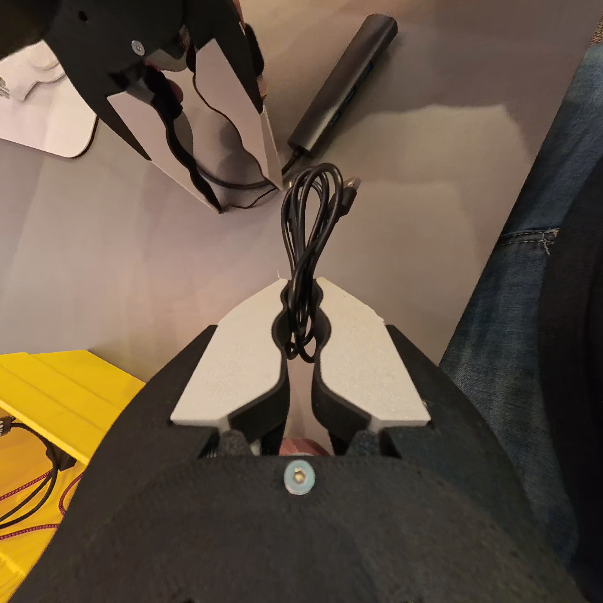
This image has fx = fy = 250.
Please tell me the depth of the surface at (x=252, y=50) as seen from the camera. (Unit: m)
0.148 m
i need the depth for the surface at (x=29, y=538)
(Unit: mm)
254 mm
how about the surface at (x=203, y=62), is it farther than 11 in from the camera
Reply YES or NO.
NO
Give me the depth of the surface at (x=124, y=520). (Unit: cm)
4.3 cm
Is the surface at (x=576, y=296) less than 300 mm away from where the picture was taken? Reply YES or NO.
YES
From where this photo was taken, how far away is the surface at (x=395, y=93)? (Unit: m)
0.204 m
